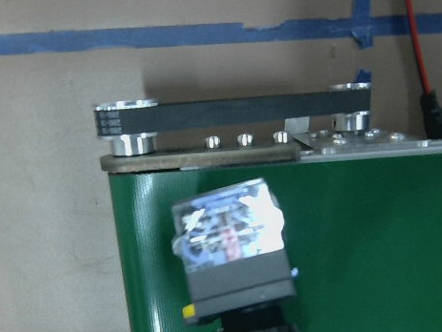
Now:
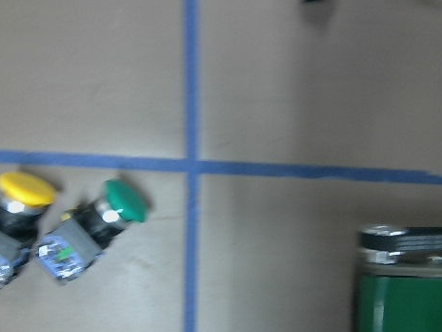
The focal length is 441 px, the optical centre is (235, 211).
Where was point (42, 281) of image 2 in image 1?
out of view
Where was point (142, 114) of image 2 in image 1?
out of view
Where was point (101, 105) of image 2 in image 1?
out of view
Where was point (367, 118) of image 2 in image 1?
out of view
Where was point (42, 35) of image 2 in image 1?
out of view
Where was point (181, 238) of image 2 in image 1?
out of view
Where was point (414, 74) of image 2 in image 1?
out of view
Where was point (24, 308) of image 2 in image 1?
out of view
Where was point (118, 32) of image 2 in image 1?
out of view
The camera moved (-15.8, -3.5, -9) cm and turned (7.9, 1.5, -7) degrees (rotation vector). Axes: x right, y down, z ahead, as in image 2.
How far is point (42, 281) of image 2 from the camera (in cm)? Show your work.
Match in image 1: out of view, so can't triangulate
Depth by eye ≈ 35.1 cm
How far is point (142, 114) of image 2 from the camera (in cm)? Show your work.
Match in image 1: out of view, so can't triangulate
Depth by eye ≈ 33.2 cm
